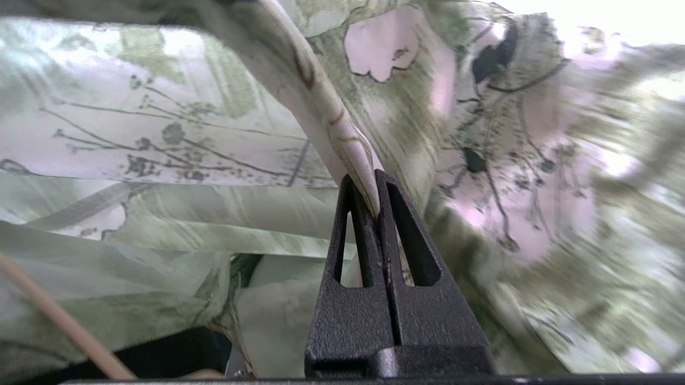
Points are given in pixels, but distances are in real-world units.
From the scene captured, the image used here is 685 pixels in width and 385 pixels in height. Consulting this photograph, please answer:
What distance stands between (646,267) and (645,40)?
4.41 inches

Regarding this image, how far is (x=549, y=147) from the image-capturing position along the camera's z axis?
19.6cm

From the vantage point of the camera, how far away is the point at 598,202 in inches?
7.14

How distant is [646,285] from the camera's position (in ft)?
0.552

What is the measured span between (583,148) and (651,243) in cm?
5.6

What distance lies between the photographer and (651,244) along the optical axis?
0.168m

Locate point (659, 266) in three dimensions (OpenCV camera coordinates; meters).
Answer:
(0.154, 0.036, 0.166)

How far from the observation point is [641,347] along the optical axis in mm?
167

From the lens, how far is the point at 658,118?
165mm

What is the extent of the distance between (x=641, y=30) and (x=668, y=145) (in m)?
0.059

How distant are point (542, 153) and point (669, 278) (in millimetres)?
84

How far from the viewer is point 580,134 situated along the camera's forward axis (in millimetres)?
185

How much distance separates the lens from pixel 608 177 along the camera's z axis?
0.178m

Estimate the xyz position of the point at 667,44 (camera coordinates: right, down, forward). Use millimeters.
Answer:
(155, -72, 163)

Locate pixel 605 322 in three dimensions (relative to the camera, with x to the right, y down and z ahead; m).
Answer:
(0.136, 0.067, 0.177)

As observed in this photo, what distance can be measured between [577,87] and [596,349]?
0.139 m

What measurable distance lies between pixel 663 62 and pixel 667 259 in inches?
3.75

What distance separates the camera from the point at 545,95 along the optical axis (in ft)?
0.640
